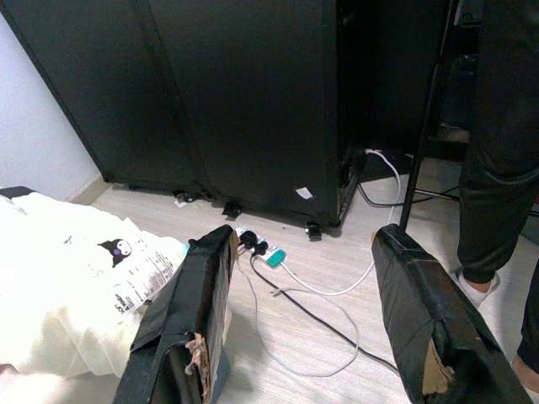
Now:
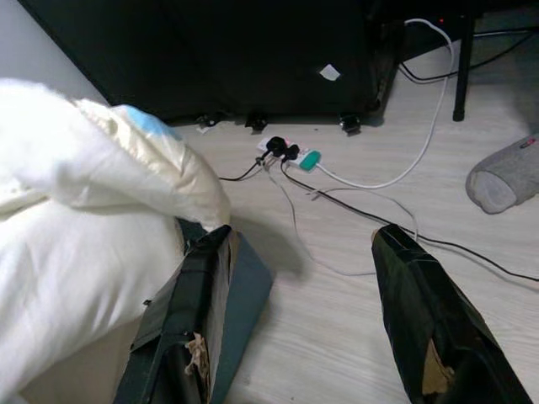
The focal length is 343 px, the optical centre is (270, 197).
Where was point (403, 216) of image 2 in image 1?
[348, 326]
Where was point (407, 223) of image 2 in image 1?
[350, 332]
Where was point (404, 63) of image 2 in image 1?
[362, 184]
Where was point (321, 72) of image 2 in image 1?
[297, 190]
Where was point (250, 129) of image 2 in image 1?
[226, 216]
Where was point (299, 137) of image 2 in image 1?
[268, 232]
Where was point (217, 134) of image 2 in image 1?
[193, 211]
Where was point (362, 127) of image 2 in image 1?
[323, 235]
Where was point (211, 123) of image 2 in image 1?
[190, 200]
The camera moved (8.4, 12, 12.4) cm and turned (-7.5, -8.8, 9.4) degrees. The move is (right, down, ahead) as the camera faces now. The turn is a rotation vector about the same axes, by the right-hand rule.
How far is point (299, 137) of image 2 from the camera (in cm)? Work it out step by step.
In image 1: (268, 232)
Lens distortion: small
Without the rotation = (268, 232) rotated by (7.5, 8.8, -9.4) degrees = (323, 183)
Disparity in y = 183 − 137 = 46 px
Pixels from centre = 183 − 197 = -14 px
Depth = (focal length × move down − pixels from centre × move ahead) ÷ disparity = (343 × 12 − (-14) × 12.4) ÷ 46 = (4116 − (-173.6)) ÷ 46 = 4289.6 ÷ 46 = 93.3 cm
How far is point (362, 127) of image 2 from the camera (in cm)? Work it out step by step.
In image 1: (323, 235)
Lens distortion: small
Without the rotation = (323, 235) rotated by (7.5, 8.8, -9.4) degrees = (380, 177)
Disparity in y = 177 − 127 = 50 px
Pixels from centre = 177 − 197 = -20 px
Depth = (focal length × move down − pixels from centre × move ahead) ÷ disparity = (343 × 12 − (-20) × 12.4) ÷ 50 = (4116 − (-248)) ÷ 50 = 4364 ÷ 50 = 87.3 cm
